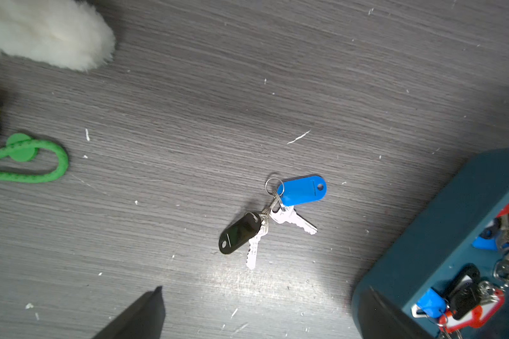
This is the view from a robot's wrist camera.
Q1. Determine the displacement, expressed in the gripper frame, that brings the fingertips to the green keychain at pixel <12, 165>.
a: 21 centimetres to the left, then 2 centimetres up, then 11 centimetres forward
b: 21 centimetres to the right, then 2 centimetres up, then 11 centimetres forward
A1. a

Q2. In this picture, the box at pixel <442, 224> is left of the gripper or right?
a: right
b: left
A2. a

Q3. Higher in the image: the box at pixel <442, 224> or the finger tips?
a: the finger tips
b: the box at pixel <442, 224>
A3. b

